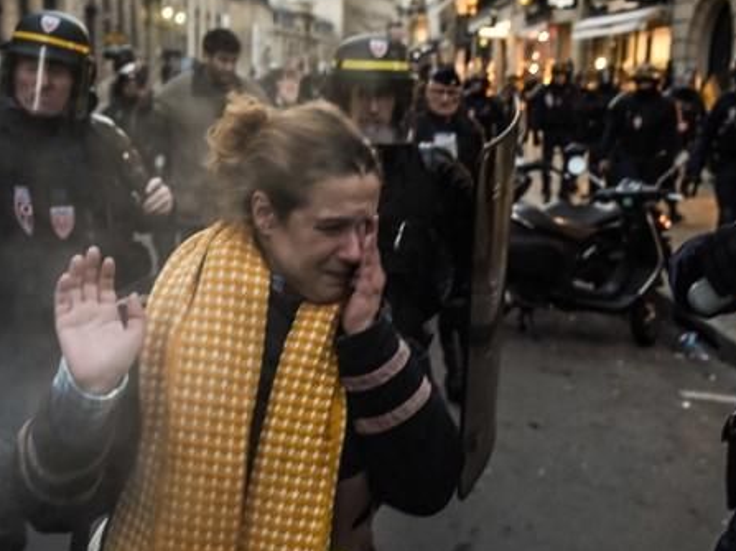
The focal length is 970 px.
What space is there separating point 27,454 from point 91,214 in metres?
1.76

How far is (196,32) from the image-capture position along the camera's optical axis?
55.4 meters

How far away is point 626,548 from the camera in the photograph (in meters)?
3.75

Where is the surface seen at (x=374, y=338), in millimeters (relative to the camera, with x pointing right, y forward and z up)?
(10, 1512, -98)

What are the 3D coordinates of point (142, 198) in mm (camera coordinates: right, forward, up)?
(-773, 3305, 265)

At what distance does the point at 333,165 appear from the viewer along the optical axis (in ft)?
5.26

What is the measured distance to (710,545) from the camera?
149 inches

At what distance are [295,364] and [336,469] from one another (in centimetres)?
18

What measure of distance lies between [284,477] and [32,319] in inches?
70.5

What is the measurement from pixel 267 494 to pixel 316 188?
50cm

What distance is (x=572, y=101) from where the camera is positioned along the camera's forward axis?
1439cm

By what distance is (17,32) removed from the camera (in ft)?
9.91

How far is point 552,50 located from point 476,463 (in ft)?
95.7

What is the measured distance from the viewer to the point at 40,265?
118 inches

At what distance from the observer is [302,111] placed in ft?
5.64

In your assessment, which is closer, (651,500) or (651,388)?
(651,500)

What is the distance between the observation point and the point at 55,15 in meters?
3.11

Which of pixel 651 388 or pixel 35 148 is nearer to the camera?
pixel 35 148

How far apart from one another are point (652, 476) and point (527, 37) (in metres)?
29.0

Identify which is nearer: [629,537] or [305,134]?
[305,134]

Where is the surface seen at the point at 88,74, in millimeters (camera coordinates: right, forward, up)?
(-919, 3172, 658)

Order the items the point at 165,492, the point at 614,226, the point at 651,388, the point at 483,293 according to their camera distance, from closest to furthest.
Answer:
the point at 165,492
the point at 483,293
the point at 651,388
the point at 614,226

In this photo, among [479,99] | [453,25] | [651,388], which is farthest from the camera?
[453,25]
